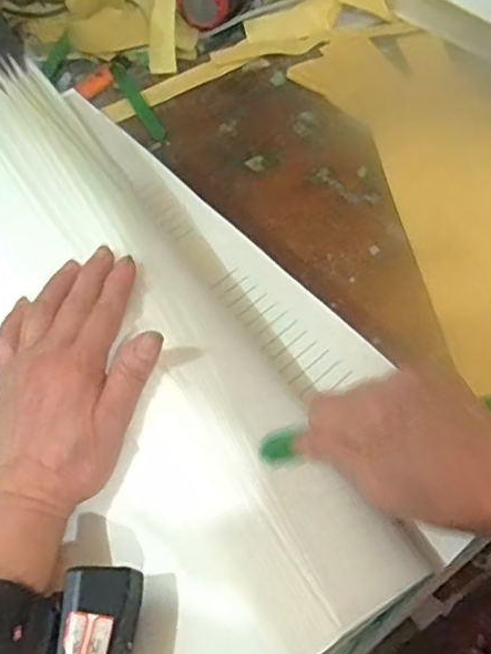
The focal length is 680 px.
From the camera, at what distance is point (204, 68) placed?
784 mm

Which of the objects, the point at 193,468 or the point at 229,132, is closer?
the point at 193,468

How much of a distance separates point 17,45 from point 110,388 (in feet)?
1.941

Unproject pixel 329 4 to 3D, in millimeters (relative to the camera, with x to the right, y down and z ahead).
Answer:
(102, -389, 806)

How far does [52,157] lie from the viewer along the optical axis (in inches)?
19.36

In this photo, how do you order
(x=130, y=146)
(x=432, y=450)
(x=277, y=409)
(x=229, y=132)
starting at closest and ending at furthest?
(x=432, y=450)
(x=277, y=409)
(x=130, y=146)
(x=229, y=132)

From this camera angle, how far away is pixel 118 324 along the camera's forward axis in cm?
39.7

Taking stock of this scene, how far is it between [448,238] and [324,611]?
367 millimetres

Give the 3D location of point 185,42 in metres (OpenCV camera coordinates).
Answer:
(-0.070, -0.339, 0.806)

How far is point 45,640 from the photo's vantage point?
1.026 feet

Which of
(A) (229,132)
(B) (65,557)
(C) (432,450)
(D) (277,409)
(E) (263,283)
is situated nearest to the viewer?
(C) (432,450)

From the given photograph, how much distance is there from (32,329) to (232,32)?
55.8cm

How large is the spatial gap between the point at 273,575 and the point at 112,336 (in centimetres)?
16.0

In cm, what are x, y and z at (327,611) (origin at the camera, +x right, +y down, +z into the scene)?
(3.7, 12.8, 30.5)

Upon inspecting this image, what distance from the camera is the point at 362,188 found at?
2.094 ft

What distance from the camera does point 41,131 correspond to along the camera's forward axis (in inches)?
20.30

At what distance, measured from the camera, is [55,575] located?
32.9cm

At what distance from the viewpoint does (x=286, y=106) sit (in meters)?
0.730

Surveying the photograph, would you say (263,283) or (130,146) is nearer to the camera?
(263,283)

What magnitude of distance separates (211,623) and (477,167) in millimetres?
469

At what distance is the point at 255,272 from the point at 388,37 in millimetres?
436

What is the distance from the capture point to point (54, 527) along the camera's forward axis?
338mm

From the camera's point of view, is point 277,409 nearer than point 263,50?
Yes
